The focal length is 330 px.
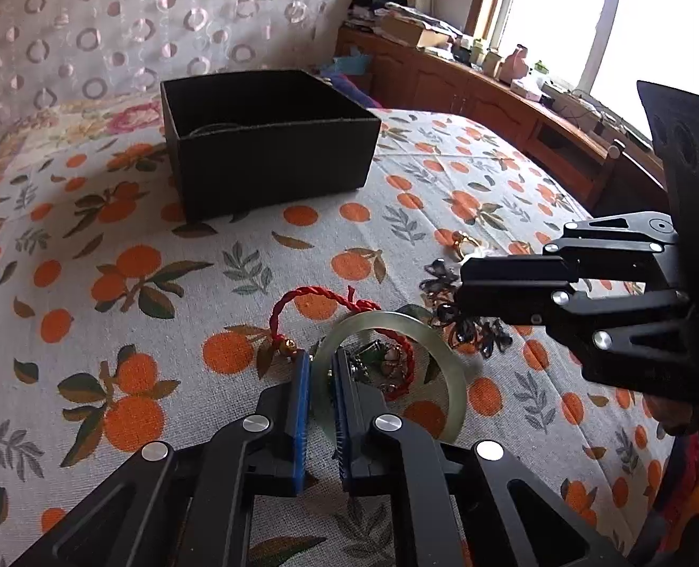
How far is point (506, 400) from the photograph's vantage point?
144 mm

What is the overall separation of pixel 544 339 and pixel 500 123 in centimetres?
135.0

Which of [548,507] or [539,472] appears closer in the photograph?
[548,507]

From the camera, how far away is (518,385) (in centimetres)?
15.1

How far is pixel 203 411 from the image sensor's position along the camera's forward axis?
112mm

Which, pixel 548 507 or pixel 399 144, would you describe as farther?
pixel 399 144

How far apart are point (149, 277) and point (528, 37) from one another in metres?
2.130

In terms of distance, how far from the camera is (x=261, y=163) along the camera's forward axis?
16.9cm

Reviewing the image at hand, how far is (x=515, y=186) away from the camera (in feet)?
1.018

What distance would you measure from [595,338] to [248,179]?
0.604 feet

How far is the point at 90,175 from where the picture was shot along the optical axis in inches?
7.27

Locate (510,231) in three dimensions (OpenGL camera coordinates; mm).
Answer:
(133, 42, -244)

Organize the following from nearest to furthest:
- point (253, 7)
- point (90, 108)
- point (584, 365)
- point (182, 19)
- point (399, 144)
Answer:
1. point (584, 365)
2. point (399, 144)
3. point (90, 108)
4. point (182, 19)
5. point (253, 7)

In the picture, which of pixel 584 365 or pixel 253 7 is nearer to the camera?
pixel 584 365

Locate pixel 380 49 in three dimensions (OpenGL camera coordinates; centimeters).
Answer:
(21.2, 136.6, -155.6)

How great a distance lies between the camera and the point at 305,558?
0.084 meters

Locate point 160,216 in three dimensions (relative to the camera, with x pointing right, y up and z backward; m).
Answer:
(-0.114, 0.041, -0.173)

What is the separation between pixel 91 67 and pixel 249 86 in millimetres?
1874

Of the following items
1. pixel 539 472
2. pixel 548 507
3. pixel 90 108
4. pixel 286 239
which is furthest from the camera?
pixel 90 108

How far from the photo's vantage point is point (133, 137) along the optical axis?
0.227m

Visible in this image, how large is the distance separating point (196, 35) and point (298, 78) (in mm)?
1841

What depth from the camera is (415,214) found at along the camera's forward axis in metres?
0.226

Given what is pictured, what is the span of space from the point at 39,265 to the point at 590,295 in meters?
0.397
